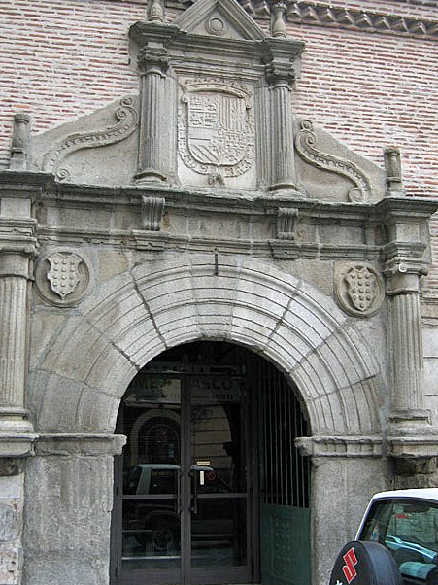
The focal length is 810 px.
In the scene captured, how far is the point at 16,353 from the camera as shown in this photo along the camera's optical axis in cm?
710

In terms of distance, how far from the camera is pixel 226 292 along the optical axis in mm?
7927

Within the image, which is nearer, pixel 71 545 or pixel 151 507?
pixel 71 545

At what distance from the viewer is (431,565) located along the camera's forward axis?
13.7ft

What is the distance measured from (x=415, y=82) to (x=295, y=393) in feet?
12.6

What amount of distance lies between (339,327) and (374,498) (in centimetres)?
317

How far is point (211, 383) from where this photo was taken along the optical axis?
946 cm

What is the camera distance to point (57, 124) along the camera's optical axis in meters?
7.96

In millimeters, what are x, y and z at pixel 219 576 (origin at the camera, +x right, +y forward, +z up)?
(11, 9089, -3213)

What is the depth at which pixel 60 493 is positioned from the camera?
23.4ft

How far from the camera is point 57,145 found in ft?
25.9

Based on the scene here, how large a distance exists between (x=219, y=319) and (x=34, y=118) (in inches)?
106

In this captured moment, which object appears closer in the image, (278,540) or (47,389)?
(47,389)

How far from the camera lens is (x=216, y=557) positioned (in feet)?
30.3

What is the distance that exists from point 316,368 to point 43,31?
4360 mm

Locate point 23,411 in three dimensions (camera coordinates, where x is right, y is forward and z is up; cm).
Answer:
(-171, 702, -104)

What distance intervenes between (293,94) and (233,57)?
0.75 meters

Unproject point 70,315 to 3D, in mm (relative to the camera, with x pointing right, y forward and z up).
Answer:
(-1386, 7503, -213)

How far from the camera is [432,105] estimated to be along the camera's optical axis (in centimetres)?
913

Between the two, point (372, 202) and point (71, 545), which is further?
point (372, 202)

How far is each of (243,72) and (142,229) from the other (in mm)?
2143
